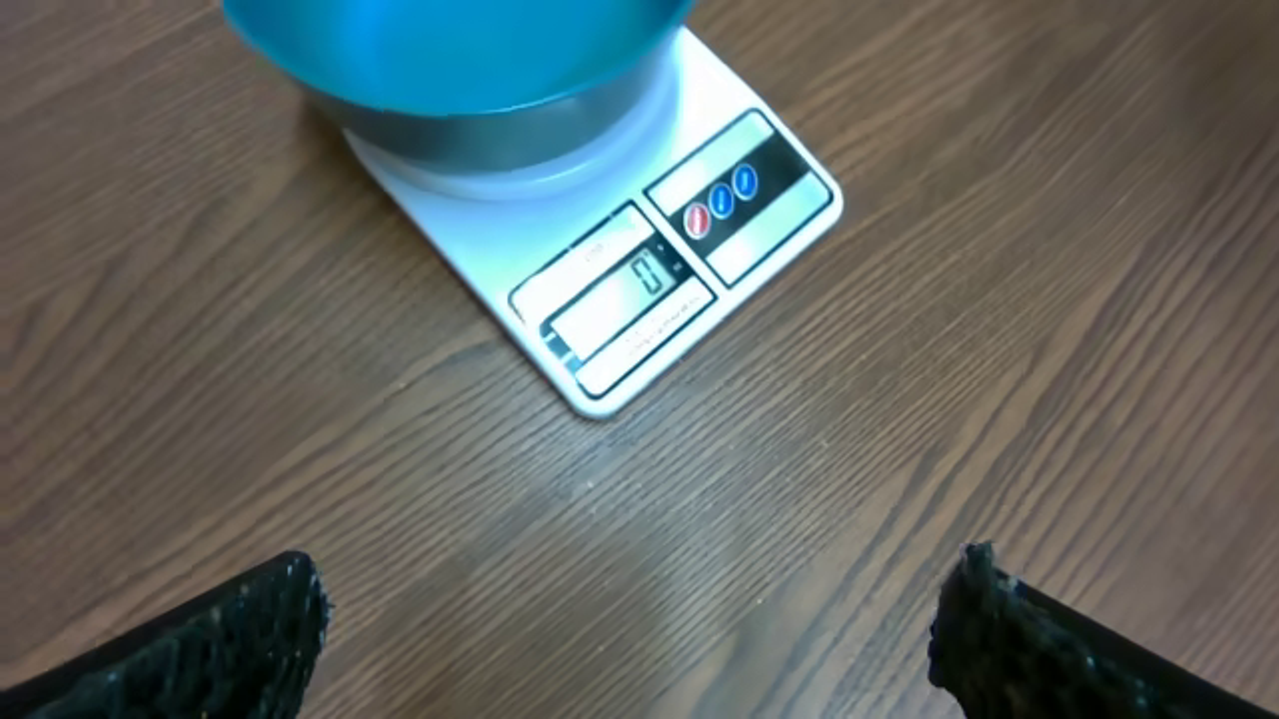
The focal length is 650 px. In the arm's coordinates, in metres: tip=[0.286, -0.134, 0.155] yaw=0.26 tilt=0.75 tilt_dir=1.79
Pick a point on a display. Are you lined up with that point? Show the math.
Display: at (636, 282)
Where the gripper would land if it went straight down: (621, 569)
Gap right in the image: about 0.004 m
Gap up in the image: about 0.112 m
Image right, in the arm's axes = (cos(yaw), sin(yaw)) = (cos(0.26), sin(0.26)) = (0.966, 0.257)
Image up, in the arm's axes = (-sin(yaw), cos(yaw)) = (-0.257, 0.966)
Move = gap right * image right + gap up * image up = 0.004 * (0.966, 0.257) + 0.112 * (-0.257, 0.966) = (-0.025, 0.109) m
Goal = tip + move = (0.286, -0.134) + (-0.025, 0.109) = (0.261, -0.025) m
Distance to move = sqrt((-0.025)^2 + 0.109^2) = 0.112 m
Lined up (within 0.02 m)? 0.112 >= 0.02, so no
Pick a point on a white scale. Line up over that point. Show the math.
White scale: at (614, 242)
Where the gripper would land if it went straight down: (621, 569)
Gap right in the image: about -0.005 m
Gap up in the image: about 0.129 m
Image right, in the arm's axes = (cos(yaw), sin(yaw)) = (cos(0.26), sin(0.26)) = (0.966, 0.257)
Image up, in the arm's axes = (-sin(yaw), cos(yaw)) = (-0.257, 0.966)
Move = gap right * image right + gap up * image up = -0.005 * (0.966, 0.257) + 0.129 * (-0.257, 0.966) = (-0.038, 0.123) m
Goal = tip + move = (0.286, -0.134) + (-0.038, 0.123) = (0.248, -0.011) m
Distance to move = sqrt((-0.038)^2 + 0.123^2) = 0.129 m
Lined up already (within 0.02 m)? 0.129 >= 0.02, so no
